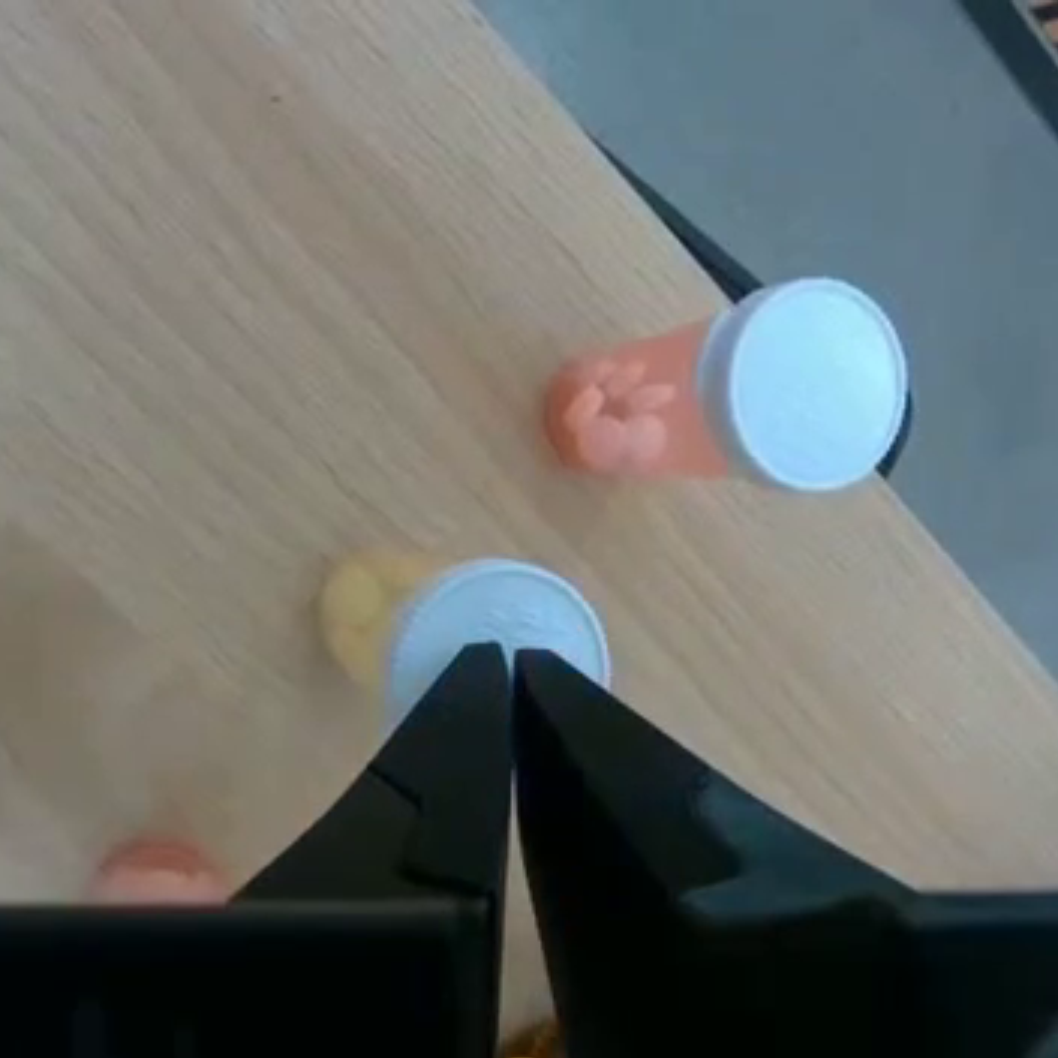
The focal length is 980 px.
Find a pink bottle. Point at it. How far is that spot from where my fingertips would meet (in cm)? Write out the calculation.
Where the fingertips would meet: pixel (529, 703), depth ≈ 10.9 cm
Pink bottle: pixel (755, 395), depth ≈ 11.3 cm
Forward = object depth - fingertip depth = 11.3 - 10.9 = 0.4 cm
Right of the fingertips ≈ 2.6 cm
Down from the fingertips ≈ -3.5 cm
Total distance = √(forward² + right² + down²) = √(0.4² + 2.6² + (-3.5)²) = 4.4 cm
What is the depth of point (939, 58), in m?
1.35
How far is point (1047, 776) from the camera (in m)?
0.21
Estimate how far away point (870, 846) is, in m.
0.20
